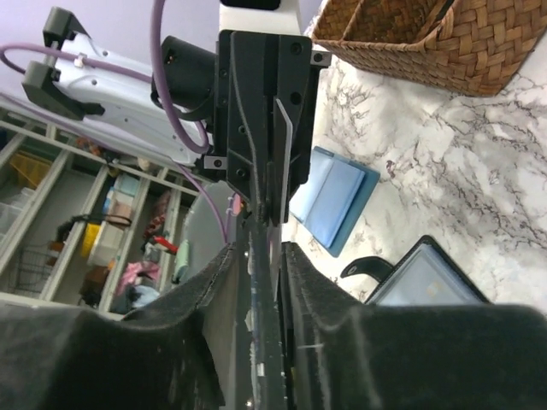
310 mm: is the spot at pixel (480, 247) farther than that from the camera?
Answer:
No.
Can you tell if the spot at pixel (517, 256) is more than 84 mm away from the camera?
Answer:
Yes.
Distance of the spot at pixel (480, 247) relative to the spot at pixel (517, 256), in millimeters?
Answer:
25 mm.
